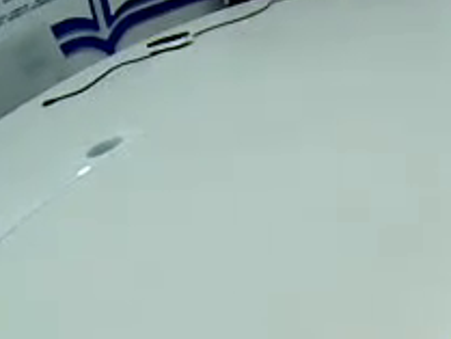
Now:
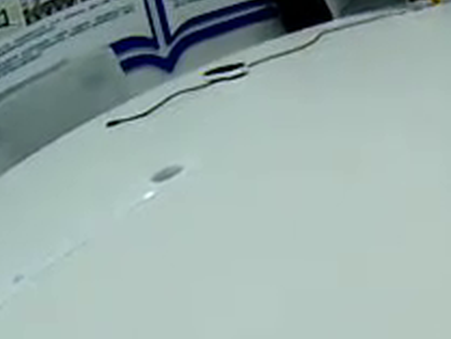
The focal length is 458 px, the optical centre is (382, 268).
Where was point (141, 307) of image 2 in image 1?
[72, 307]
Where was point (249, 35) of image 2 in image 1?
[192, 11]
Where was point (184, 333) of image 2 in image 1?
[125, 338]
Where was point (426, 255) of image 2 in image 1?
[420, 226]
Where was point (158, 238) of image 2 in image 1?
[92, 222]
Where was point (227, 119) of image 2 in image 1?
[170, 89]
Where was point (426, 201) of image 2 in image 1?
[409, 164]
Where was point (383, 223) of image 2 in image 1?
[361, 190]
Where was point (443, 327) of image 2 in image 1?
out of view
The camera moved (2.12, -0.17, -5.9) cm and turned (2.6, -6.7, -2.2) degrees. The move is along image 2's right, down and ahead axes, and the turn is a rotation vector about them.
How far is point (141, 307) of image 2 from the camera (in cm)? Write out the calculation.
In image 1: (72, 307)
Lens distortion: too large to triangulate
Depth by eye ≈ 29.9 cm
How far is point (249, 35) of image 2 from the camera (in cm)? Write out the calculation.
In image 1: (192, 11)
Lens distortion: too large to triangulate
Depth by eye ≈ 233.4 cm
